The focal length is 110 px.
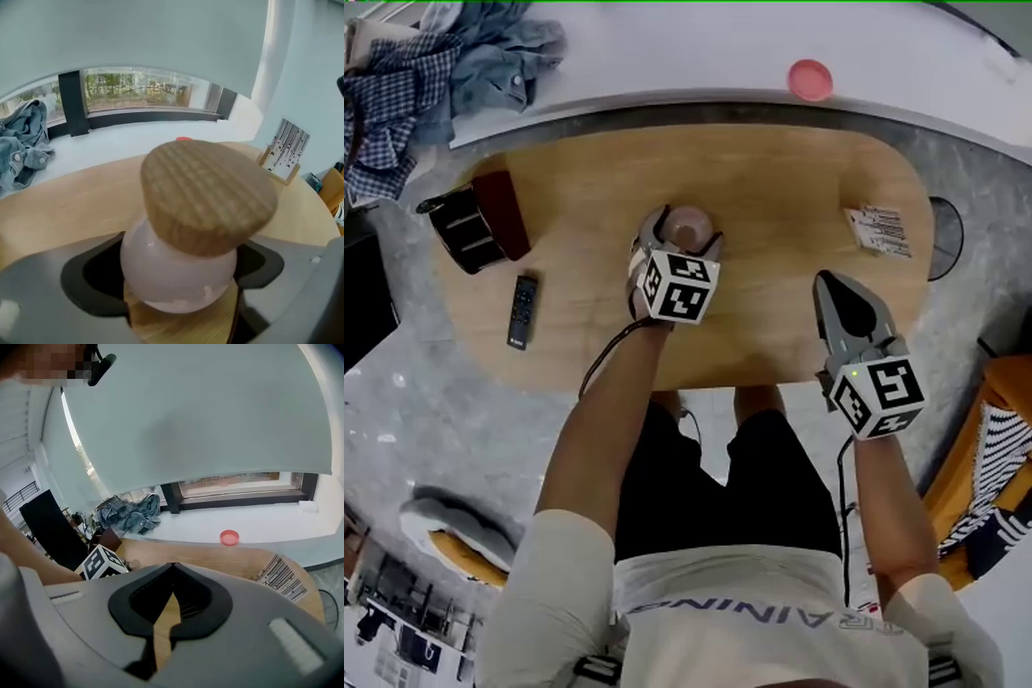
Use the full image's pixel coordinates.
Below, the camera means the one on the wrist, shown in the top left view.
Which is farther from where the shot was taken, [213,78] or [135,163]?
[213,78]

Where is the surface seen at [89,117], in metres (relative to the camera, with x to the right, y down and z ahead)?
(-0.347, -0.230, 0.392)

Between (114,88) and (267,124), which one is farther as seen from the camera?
(267,124)

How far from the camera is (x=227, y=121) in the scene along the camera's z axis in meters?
0.778

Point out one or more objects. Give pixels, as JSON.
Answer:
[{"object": "wooden lid", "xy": [207, 195]}]

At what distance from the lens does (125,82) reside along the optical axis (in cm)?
49.2

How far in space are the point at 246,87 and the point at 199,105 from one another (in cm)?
38.5

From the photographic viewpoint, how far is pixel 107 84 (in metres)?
0.450

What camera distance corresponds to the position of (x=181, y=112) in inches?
24.29

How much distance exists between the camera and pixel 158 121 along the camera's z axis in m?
0.567

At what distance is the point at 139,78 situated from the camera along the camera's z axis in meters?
0.511

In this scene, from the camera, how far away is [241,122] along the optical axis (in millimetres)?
700

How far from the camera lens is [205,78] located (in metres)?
0.396

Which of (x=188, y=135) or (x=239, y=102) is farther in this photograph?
(x=239, y=102)

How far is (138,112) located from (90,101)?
0.852 feet

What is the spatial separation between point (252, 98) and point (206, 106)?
1.178ft

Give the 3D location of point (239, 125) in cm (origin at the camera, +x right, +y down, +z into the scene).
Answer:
(49.5, -35.1, 72.0)

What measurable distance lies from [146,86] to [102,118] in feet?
1.094
